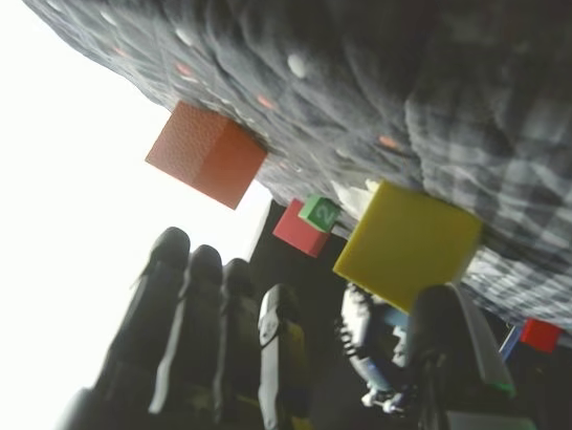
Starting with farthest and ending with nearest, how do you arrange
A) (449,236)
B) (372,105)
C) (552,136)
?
(449,236), (372,105), (552,136)

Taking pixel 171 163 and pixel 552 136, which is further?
pixel 171 163

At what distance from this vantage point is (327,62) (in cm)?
13.6

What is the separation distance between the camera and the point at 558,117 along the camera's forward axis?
0.10 meters

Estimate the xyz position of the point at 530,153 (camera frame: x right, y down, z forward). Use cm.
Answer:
(7.6, -2.0, 10.8)

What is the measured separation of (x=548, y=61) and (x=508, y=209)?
0.07m

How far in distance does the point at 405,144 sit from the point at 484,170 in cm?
3.4

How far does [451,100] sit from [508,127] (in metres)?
0.02

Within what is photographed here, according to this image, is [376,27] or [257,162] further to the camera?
[257,162]

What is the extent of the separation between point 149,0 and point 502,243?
0.23 metres

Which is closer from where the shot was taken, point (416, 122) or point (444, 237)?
point (416, 122)

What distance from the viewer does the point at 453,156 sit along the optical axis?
13.4cm

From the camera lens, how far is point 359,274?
0.664ft

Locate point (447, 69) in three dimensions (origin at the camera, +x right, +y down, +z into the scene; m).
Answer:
(0.049, -0.044, 0.110)

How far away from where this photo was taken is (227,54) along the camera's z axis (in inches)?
7.14

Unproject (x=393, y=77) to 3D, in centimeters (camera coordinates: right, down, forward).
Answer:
(3.5, -4.6, 12.2)

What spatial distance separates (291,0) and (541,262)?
0.18 m

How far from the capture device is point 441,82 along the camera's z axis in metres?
0.11

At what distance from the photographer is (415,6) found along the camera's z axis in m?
0.11

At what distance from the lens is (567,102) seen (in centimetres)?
9.3

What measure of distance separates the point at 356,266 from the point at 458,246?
56 mm

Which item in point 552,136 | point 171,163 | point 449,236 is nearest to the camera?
point 552,136

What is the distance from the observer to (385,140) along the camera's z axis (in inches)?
6.35
